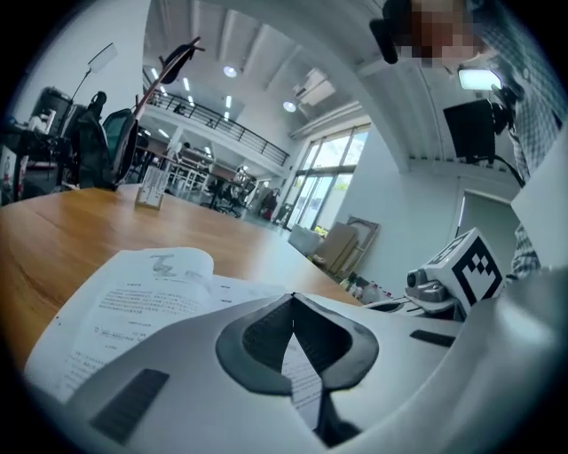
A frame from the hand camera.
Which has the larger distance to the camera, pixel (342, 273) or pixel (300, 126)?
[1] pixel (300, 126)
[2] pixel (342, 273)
1

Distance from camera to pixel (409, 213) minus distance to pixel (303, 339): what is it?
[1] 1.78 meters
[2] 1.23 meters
1

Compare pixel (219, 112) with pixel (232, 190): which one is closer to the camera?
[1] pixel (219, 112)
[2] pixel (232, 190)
2

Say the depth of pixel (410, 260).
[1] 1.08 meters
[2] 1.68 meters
2

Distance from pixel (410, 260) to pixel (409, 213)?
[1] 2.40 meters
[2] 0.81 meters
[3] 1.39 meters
2

